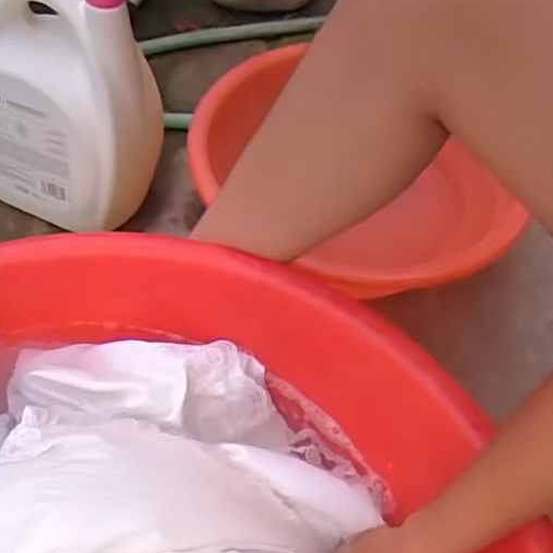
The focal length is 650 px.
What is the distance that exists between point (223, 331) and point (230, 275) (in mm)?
59

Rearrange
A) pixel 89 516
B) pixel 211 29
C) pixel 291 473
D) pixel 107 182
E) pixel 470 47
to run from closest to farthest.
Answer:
1. pixel 470 47
2. pixel 89 516
3. pixel 291 473
4. pixel 107 182
5. pixel 211 29

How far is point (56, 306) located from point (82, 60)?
0.262 metres

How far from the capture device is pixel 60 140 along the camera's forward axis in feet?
2.223

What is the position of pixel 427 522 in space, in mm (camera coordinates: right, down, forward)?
(98, 162, 421)

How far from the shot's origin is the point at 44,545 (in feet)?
1.249

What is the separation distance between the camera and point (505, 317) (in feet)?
2.519

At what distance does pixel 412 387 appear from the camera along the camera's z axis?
48.2cm

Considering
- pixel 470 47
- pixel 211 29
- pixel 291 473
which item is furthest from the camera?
pixel 211 29

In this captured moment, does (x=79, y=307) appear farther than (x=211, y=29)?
No

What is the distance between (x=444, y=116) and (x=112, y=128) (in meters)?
0.404

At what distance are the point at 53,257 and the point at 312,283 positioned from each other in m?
0.208

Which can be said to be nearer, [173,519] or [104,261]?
[173,519]

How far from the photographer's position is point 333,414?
542mm

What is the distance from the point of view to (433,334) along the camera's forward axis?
73.7 cm

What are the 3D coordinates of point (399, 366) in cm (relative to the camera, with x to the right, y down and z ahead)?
(8.9, 6.8, 48.5)

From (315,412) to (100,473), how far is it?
20.5 cm

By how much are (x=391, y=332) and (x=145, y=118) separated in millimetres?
395

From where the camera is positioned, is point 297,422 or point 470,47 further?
point 297,422

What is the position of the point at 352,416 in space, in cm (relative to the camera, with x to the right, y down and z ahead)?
(6.1, 11.6, 53.0)

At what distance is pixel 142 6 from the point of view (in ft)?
3.572

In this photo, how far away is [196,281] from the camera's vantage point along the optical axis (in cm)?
53.1

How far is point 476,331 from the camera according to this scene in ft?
2.459
